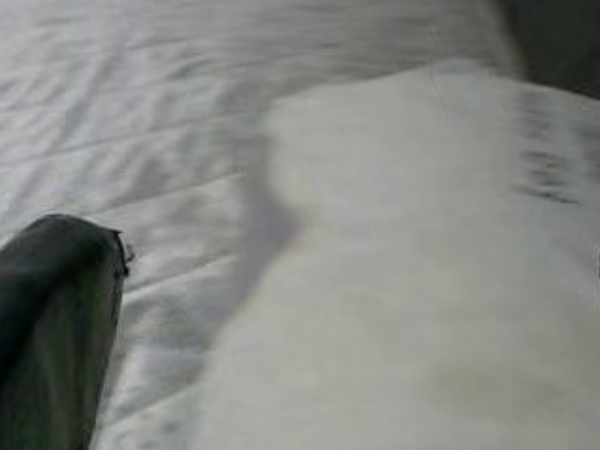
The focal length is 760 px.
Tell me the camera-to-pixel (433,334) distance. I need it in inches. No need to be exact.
I'd estimate 14 in.
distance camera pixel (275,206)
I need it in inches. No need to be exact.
Depth: 19 in.
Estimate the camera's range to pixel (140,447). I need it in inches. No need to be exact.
Approximately 19 in.
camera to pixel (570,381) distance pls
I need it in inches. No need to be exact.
13 in or so.
